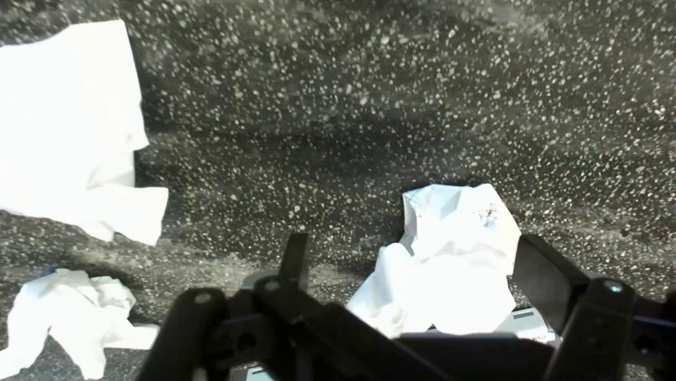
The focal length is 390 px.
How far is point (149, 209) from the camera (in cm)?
20.2
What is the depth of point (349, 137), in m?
0.214
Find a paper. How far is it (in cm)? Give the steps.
Pixel: (71, 118)
Endpoints: (83, 24), (83, 229)
Span in the image = 229 - 24 = 205 px
Physical span ≈ 10.2 cm
Distance = focal length * physical span / span in the image = 390 * 10.2 / 205 = 19.4 cm
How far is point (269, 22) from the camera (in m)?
0.176
